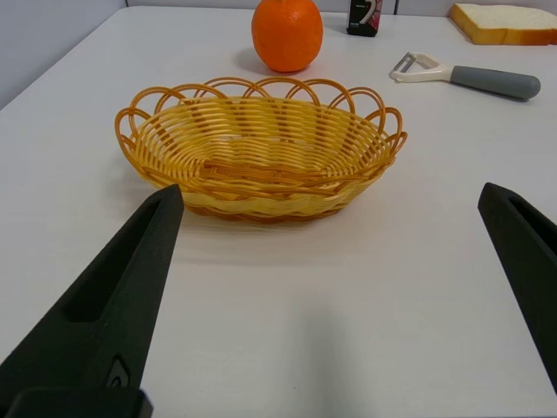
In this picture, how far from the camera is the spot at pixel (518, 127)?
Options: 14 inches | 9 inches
14 inches

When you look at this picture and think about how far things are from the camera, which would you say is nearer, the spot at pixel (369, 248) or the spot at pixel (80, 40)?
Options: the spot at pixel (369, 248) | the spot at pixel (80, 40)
the spot at pixel (369, 248)

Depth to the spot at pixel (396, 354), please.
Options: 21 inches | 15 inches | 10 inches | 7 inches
7 inches

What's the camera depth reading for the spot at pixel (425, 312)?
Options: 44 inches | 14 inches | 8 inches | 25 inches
8 inches

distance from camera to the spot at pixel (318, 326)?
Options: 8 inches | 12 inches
8 inches

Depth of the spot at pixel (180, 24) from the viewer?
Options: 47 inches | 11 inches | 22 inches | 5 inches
22 inches

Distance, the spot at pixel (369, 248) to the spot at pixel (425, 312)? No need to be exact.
2 inches.

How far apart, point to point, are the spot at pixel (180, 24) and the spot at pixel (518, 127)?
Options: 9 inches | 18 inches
18 inches

